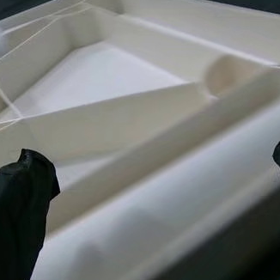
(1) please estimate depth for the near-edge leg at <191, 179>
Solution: The near-edge leg at <191, 179> sits about 12.3 centimetres away.
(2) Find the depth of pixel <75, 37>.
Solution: Maybe 31.4 centimetres.
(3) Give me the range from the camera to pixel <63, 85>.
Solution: 26.7 centimetres, roughly.
